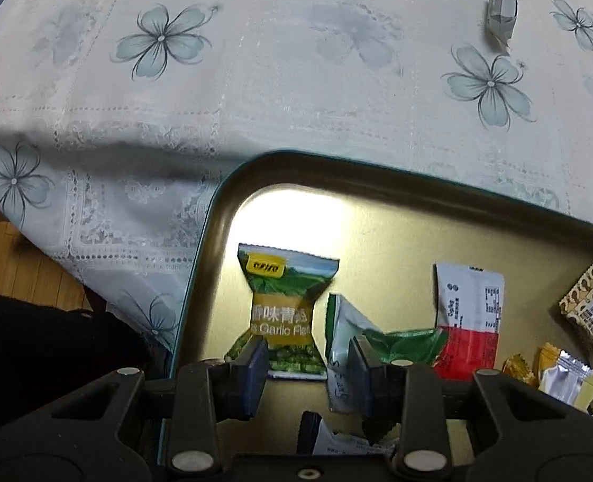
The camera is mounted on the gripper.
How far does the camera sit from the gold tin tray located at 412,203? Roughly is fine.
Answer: approximately 22 cm
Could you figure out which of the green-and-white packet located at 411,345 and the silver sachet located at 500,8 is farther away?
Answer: the silver sachet
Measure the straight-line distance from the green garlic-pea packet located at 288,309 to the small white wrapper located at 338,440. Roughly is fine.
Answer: approximately 7 cm
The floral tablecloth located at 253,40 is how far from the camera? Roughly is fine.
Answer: approximately 26 cm
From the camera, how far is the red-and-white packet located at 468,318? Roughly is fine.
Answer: approximately 20 cm
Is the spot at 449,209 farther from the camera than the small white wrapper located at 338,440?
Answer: yes
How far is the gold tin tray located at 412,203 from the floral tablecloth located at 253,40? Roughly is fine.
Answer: approximately 16 cm
